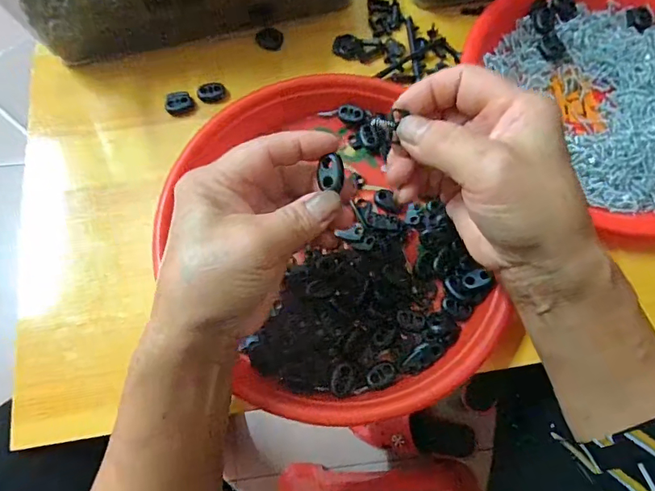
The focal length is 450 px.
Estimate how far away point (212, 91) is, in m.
0.350
